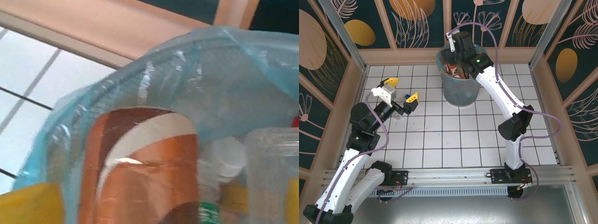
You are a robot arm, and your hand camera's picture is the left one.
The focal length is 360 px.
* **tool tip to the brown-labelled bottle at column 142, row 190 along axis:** 0.046 m
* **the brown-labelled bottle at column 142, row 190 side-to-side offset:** 0.012 m left
